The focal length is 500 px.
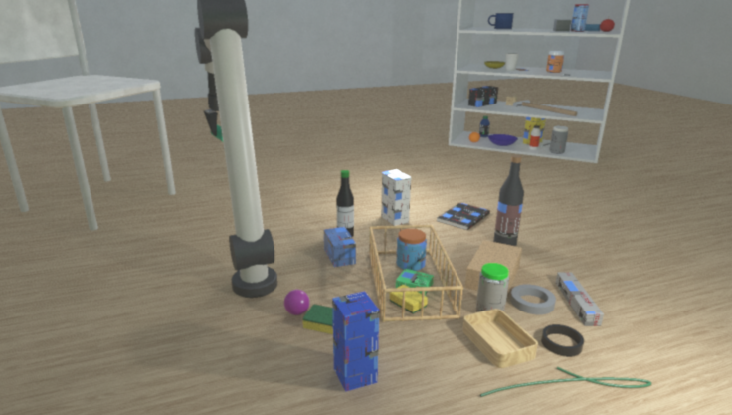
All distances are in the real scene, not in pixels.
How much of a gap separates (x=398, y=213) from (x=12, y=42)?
150.3 cm

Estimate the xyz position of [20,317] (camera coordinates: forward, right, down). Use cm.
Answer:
(125.7, -88.7, 28.3)

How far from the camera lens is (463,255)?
62.88 inches

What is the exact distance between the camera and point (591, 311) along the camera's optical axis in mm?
1256

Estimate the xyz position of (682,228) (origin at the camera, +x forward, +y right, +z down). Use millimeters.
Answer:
(1802, 1125, 75)

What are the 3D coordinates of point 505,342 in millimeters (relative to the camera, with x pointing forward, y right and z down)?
(1189, 331, 321)

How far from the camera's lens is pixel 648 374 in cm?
110.0

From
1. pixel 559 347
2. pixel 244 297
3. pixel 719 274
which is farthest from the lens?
pixel 719 274

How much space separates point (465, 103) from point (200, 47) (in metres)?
1.781

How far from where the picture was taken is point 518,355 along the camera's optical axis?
1.115m

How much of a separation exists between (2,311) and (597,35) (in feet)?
8.151

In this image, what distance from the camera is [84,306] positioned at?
4.296 ft

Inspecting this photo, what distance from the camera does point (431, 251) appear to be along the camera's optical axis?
1.599 m

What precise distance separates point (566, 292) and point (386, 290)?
516mm

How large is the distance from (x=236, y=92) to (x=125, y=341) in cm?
66.1

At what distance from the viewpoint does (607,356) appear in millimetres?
1153

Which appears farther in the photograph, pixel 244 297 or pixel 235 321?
pixel 244 297

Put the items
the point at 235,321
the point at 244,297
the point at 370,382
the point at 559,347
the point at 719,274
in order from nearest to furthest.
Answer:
the point at 370,382 → the point at 559,347 → the point at 235,321 → the point at 244,297 → the point at 719,274

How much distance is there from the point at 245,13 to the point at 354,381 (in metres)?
0.893

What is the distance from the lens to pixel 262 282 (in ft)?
4.481

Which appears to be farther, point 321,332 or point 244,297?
point 244,297

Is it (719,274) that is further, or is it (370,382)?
(719,274)

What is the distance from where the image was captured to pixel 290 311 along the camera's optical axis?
125.4cm
